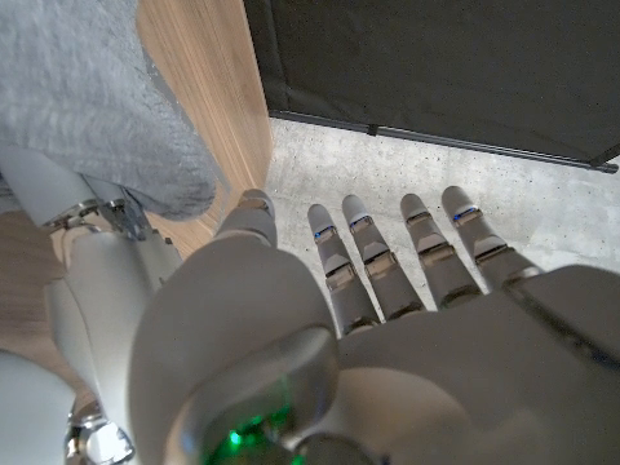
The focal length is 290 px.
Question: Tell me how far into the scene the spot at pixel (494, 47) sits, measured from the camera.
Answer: 17.8 inches

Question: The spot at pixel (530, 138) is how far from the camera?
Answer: 23.4 inches

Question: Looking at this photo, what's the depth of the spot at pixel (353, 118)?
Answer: 26.5 inches

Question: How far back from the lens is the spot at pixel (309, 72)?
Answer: 23.4 inches

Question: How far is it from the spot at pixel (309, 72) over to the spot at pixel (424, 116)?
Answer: 10.1 inches

